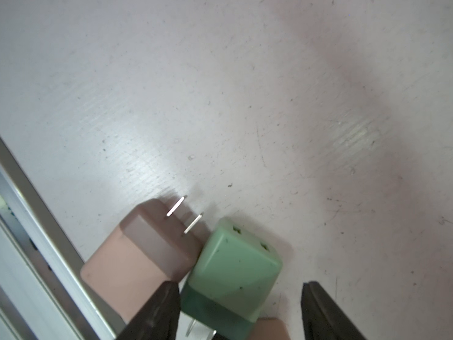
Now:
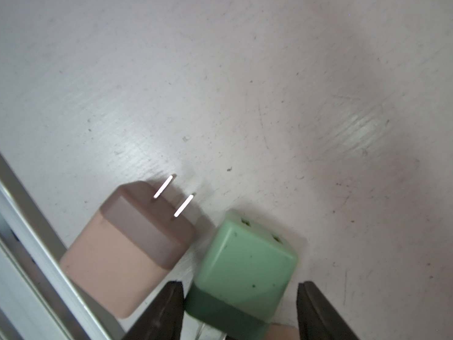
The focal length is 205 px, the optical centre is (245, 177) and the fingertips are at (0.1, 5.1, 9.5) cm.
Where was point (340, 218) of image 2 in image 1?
[330, 230]
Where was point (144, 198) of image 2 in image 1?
[158, 216]
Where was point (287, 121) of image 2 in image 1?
[282, 142]
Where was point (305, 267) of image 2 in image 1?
[296, 274]
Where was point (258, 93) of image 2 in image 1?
[256, 117]
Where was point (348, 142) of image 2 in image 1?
[338, 160]
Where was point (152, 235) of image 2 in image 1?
[164, 250]
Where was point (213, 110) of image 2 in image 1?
[216, 131]
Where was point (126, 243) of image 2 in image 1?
[141, 257]
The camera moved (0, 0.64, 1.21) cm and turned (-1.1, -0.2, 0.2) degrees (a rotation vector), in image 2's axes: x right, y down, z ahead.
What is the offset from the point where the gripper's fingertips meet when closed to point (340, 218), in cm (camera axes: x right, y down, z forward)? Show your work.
Same point in image 1: (330, 230)
Lens distortion: small
With the camera's turn undone = (330, 230) rotated by (1.1, 0.2, -0.2) degrees = (331, 226)
Parallax in x = 331 − 340 = -9 px, too small to triangulate
Depth by eye ≈ 12.0 cm
Right of the camera = (x − centre x) × depth / focal length = (340 − 245) × 12.0 / 205 = 5.6 cm
Down from the camera = (y − centre y) × depth / focal length = (218 − 177) × 12.0 / 205 = 2.4 cm
Offset = (right, down, depth) − fingertips = (5.6, 2.4, 12.0) − (0.1, 5.1, 9.5) = (5.5, -2.7, 2.5) cm
Would the fingertips close on that exact spot? no
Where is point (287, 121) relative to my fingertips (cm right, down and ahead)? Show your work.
Same point in image 1: (282, 142)
Lens distortion: small, but non-square pixels can throw off triangulation
Depth by eye ≈ 11.5 cm
Right of the camera ≈ 2.3 cm
Down from the camera ≈ -2.9 cm
Offset = (right, down, depth) − fingertips = (2.3, -2.9, 11.5) − (0.1, 5.1, 9.5) = (2.2, -8.0, 2.0) cm
Would the fingertips close on that exact spot? no
